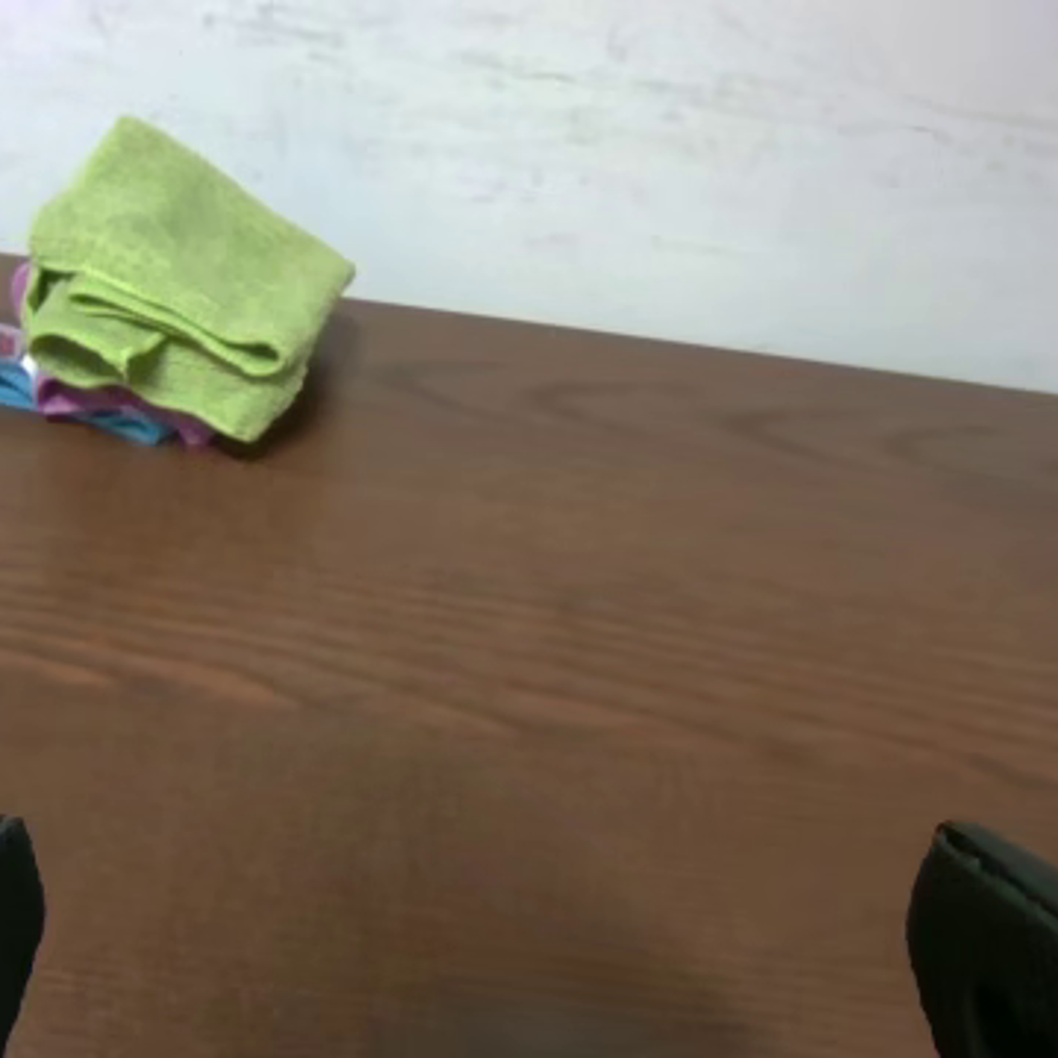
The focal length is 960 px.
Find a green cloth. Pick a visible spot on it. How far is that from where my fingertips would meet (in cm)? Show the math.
Where the fingertips would meet: pixel (458, 867), depth ≈ 9.5 cm
Green cloth: pixel (183, 292), depth ≈ 40.6 cm
Forward = object depth - fingertip depth = 40.6 - 9.5 = 31.1 cm
Right of the fingertips ≈ -12.0 cm
Down from the fingertips ≈ -13.5 cm
Distance = √(forward² + right² + down²) = √(31.1² + (-12.0)² + (-13.5)²) = 36.0 cm
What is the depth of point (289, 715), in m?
0.32
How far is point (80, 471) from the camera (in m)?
0.42
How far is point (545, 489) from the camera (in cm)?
45.3
